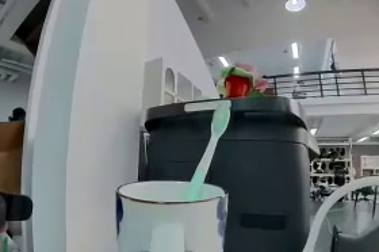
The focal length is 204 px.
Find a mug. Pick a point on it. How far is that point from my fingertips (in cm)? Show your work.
Where the fingertips would meet: at (160, 248), depth ≈ 10.7 cm
Mug: at (169, 211), depth ≈ 11.2 cm
Forward = object depth − fingertip depth = 11.2 − 10.7 = 0.5 cm
Right of the fingertips ≈ 0.5 cm
Down from the fingertips ≈ -2.0 cm
Total distance = √(forward² + right² + down²) = √(0.5² + 0.5² + (-2.0)²) = 2.1 cm
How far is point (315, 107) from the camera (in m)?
4.625
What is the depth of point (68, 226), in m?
0.421
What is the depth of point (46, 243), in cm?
47.1
